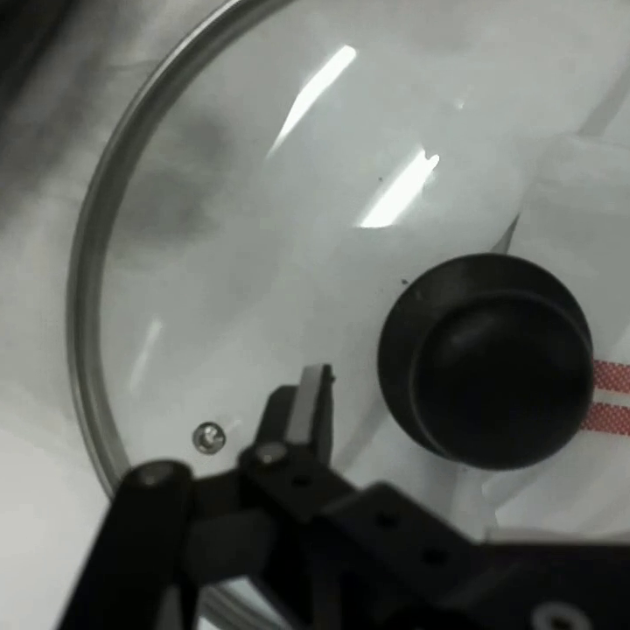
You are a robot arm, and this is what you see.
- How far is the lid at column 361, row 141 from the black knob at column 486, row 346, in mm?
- about 85 millimetres
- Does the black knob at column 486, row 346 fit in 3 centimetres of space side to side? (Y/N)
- N
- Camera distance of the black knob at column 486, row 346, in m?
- about 0.158 metres
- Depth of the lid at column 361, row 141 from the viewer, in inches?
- about 8.0 inches
